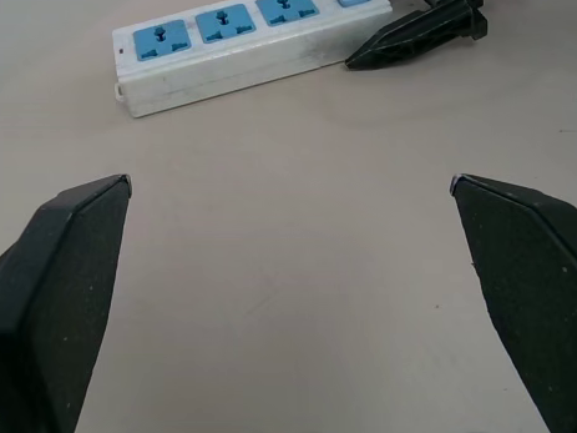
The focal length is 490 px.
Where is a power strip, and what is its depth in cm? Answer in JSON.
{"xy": [206, 53], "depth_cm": 29.4}
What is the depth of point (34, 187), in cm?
27.7
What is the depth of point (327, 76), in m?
0.31
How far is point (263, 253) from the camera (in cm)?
23.4
